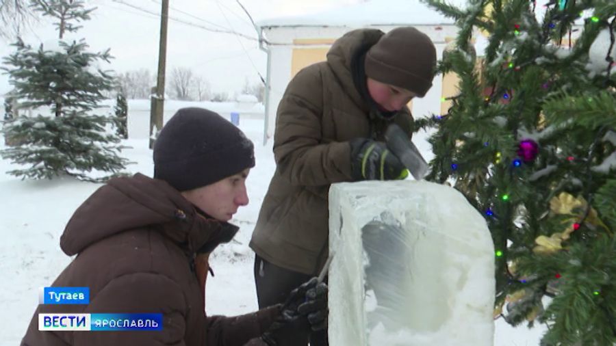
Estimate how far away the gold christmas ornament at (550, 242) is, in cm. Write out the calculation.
Opposite edges: (532, 249), (562, 245)
True size ≈ 6.1 cm
Apparent size = √((562 - 532)² + (249 - 245)²) = 30 px
Focal length ≈ 520 px
Distance from the camera = focal length × true size / apparent size = 520 × 6.1 / 30 = 105.7 cm
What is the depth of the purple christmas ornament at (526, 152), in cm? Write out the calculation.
Opposite edges: (527, 138), (527, 162)
True size ≈ 5.7 cm
Apparent size = 162 - 138 = 24 px
Distance from the camera = focal length × true size / apparent size = 520 × 5.7 / 24 = 123.5 cm
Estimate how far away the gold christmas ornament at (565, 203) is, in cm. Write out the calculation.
Opposite edges: (549, 203), (586, 203)
True size ≈ 7.9 cm
Apparent size = 586 - 549 = 37 px
Distance from the camera = focal length × true size / apparent size = 520 × 7.9 / 37 = 111.0 cm
